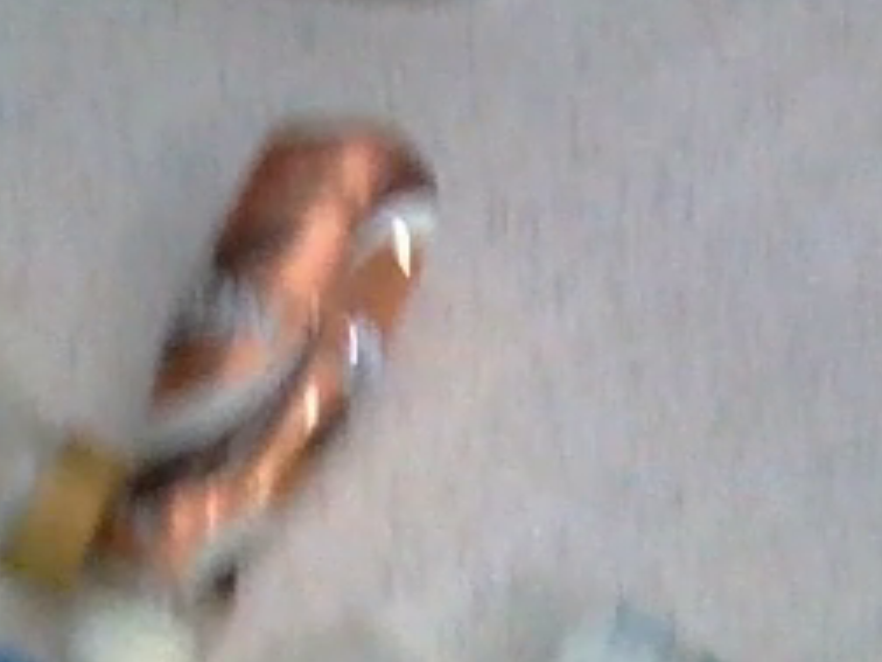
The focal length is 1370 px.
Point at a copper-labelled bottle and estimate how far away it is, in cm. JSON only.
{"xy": [274, 348], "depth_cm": 35.7}
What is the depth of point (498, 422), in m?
0.423
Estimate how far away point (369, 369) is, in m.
0.378
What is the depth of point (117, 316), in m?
0.409
